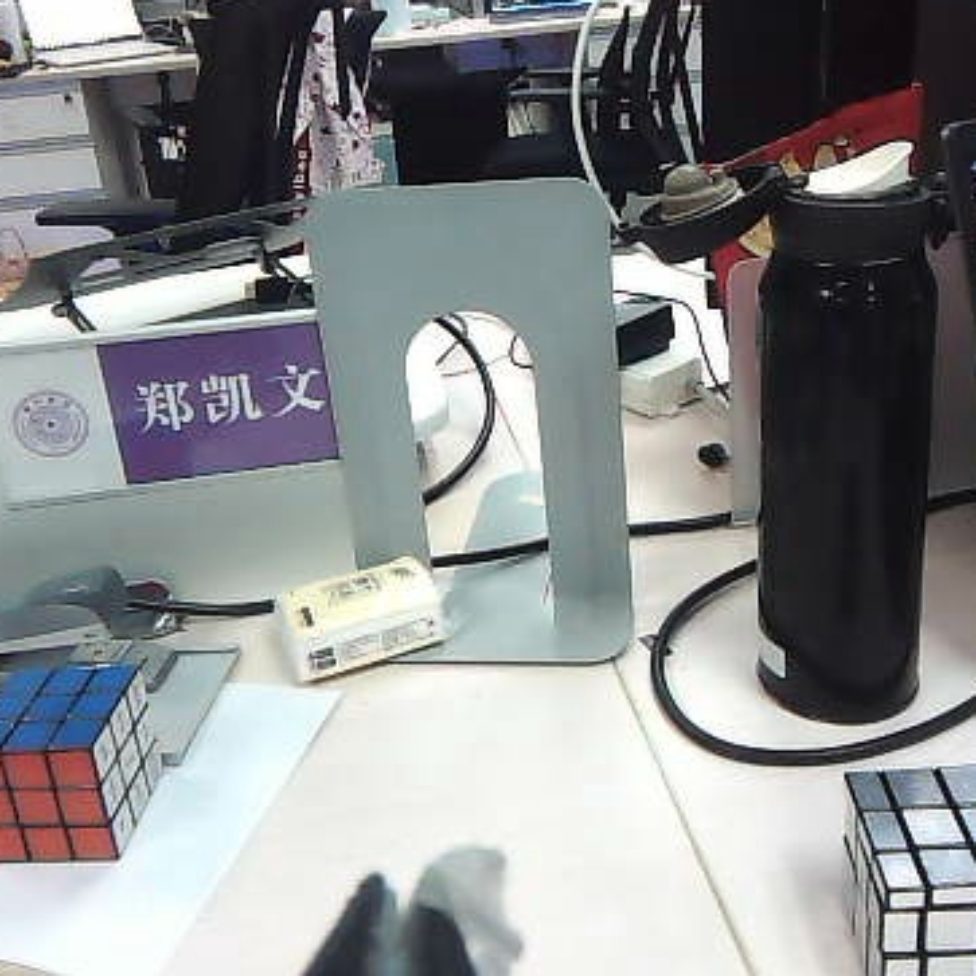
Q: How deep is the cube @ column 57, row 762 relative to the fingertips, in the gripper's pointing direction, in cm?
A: about 28.0 cm
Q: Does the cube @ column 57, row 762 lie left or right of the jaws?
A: left
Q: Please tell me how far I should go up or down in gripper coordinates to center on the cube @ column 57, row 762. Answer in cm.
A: 29.3 cm down
